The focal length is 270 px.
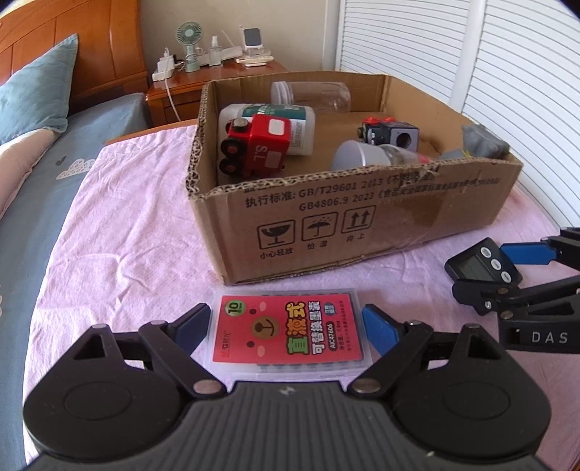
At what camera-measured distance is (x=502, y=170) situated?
15.1 centimetres

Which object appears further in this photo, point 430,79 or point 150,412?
point 430,79

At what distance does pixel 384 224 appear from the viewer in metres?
0.161

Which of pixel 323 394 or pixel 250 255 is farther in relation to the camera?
pixel 250 255

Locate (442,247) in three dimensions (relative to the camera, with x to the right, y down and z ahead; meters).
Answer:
(0.128, 0.003, 0.198)

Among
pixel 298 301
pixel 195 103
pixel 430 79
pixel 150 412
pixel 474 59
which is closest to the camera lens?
pixel 150 412

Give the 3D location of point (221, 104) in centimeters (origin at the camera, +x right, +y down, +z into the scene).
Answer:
(-8.2, -17.2, 29.7)

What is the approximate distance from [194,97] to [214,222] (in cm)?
77.9

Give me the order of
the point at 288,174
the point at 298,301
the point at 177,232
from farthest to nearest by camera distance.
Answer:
the point at 288,174 → the point at 177,232 → the point at 298,301

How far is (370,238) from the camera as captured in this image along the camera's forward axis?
0.169 m

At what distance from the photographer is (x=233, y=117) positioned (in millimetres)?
207

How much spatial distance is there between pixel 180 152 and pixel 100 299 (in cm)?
19.4

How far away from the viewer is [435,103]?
244mm

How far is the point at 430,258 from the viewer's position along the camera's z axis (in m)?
0.192

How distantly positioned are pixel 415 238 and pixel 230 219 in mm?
134

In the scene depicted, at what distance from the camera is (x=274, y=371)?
0.433 feet

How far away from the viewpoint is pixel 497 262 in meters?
0.171

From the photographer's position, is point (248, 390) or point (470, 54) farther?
point (470, 54)

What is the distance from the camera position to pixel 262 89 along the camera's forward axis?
297mm

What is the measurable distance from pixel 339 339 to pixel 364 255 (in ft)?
0.208

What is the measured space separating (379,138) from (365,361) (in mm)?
199

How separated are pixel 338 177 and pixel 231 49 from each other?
3.572 ft

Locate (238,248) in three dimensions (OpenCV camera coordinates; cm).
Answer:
(-2.6, 0.3, 14.4)
